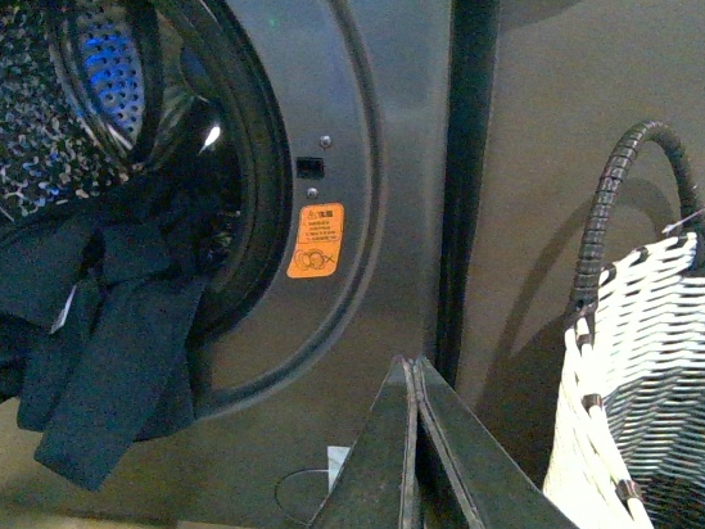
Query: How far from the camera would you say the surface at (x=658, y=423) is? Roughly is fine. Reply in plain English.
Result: The depth of the surface at (x=658, y=423) is 43 centimeters.
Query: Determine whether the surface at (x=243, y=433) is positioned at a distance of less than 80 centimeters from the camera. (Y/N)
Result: Y.
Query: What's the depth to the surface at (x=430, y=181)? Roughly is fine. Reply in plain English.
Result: The surface at (x=430, y=181) lies at roughly 34 centimeters from the camera.
